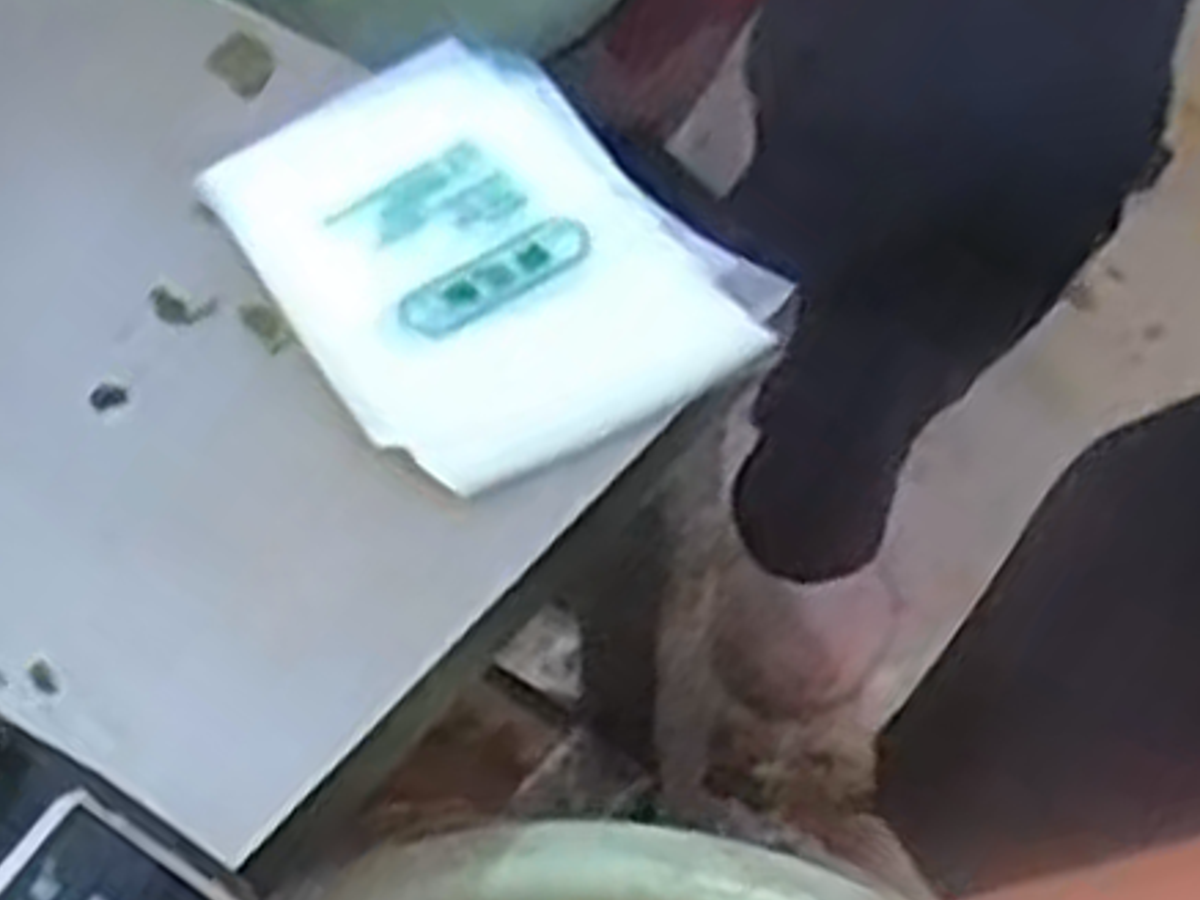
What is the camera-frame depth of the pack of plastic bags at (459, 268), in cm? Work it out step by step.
Edge pixels: (375, 74), (622, 432)
True span parallel to the image plane ≈ 13.5 cm
Span in the image = √((622 - 375)² + (432 - 74)²) = 435 px
Focal length ≈ 1910 px
Distance from the camera = focal length · true span / span in the image = 1910 · 13.5 / 435 = 59.3 cm
